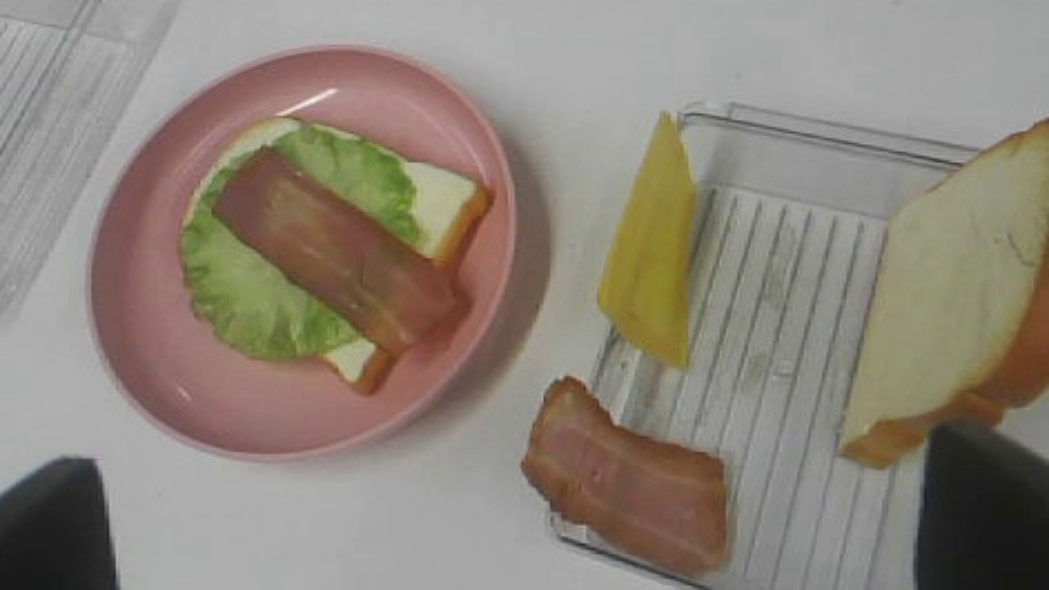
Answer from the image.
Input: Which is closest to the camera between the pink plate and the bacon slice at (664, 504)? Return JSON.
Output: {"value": "bacon slice"}
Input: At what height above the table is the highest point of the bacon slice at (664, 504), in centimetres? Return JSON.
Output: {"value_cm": 8.4}
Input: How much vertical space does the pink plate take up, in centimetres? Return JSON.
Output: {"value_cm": 2.7}
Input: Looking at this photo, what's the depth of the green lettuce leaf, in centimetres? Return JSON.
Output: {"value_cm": 50.5}
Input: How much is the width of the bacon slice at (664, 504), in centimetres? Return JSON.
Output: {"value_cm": 4.5}
